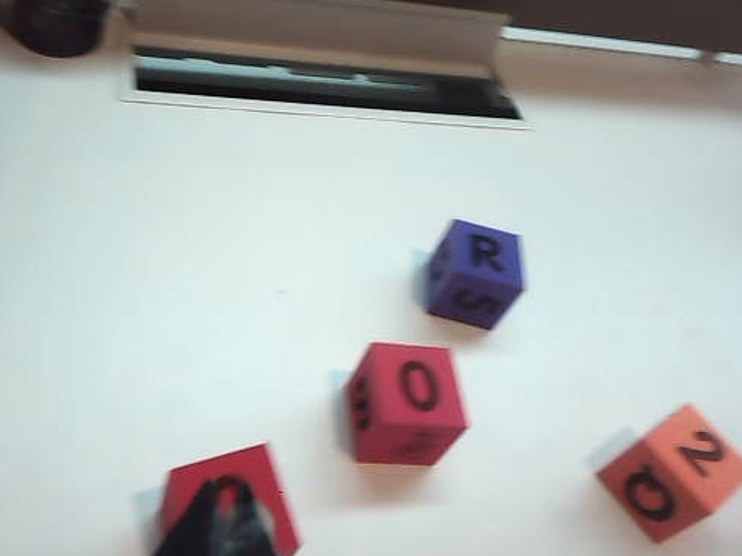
[request] Left or right of the claw is the red block seen at (407,414)?
[reply] Right.
[request] By how much should the gripper move forward to bring its tips level with the purple cube?
[reply] 32.4 centimetres.
[request] Sideways, where's the orange block seen at (682,470) compared to the fingertips?
[reply] 22.6 centimetres right.
